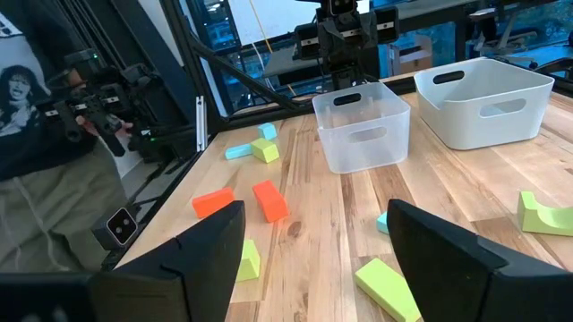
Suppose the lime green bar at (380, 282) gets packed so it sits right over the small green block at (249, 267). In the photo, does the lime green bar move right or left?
Left
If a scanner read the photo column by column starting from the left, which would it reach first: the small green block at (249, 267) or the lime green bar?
The small green block
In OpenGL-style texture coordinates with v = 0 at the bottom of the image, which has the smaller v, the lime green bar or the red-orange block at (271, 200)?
The lime green bar
